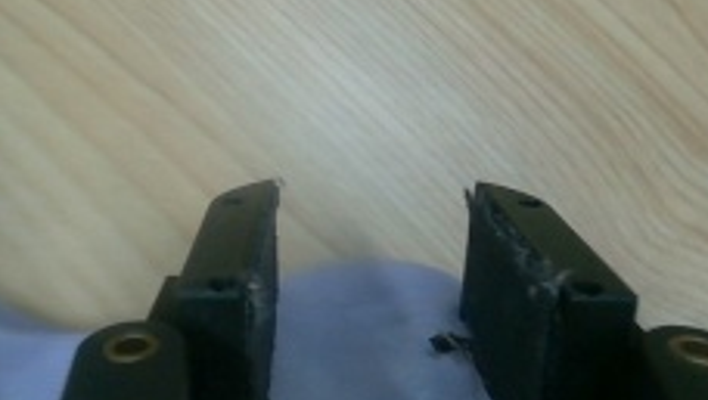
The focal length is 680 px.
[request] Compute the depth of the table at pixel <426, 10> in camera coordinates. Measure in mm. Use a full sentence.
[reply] The camera sees the table at pixel <426, 10> at a depth of 151 millimetres.
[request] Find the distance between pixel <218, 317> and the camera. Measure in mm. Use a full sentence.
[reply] The camera is separated from pixel <218, 317> by 71 millimetres.
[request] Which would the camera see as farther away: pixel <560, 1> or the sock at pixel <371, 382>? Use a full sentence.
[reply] Seen from the camera, of pixel <560, 1> and the sock at pixel <371, 382> the further one is pixel <560, 1>.
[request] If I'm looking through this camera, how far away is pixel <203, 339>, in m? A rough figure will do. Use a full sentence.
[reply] The depth of pixel <203, 339> is 0.07 metres.
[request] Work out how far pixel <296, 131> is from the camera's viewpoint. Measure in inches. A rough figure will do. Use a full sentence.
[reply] Measured from the camera, pixel <296, 131> is 6 inches away.
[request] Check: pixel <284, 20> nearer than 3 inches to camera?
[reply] No.
